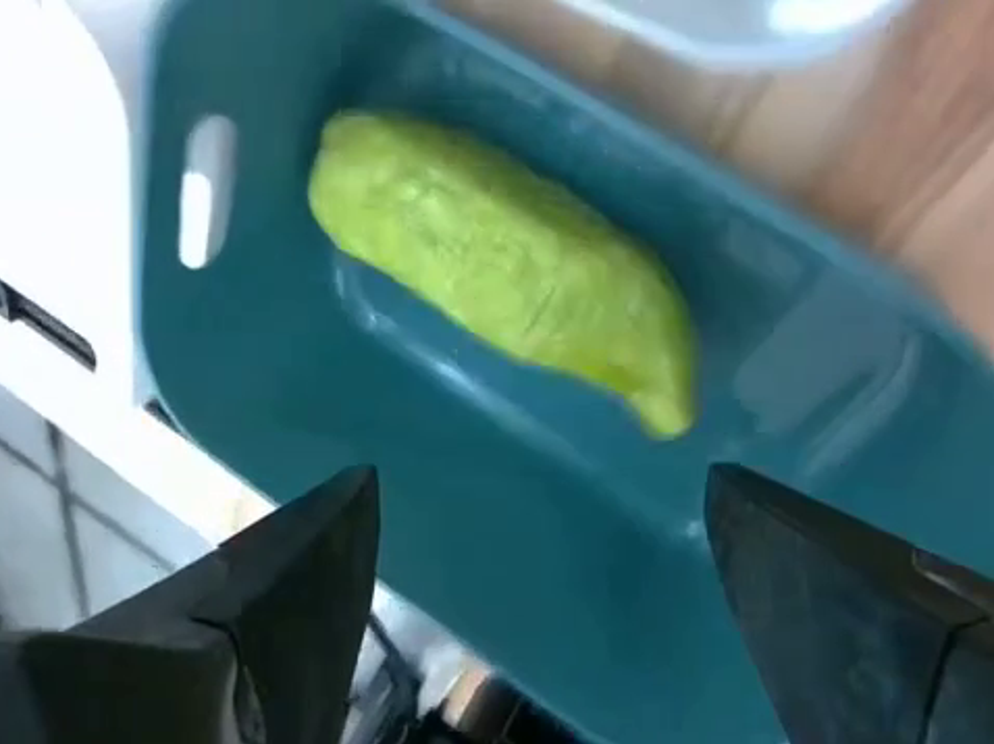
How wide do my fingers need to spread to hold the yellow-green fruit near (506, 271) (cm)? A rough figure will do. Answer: 4
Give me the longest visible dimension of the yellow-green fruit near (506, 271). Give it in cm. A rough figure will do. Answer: 12
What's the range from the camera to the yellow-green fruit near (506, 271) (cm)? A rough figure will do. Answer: 17
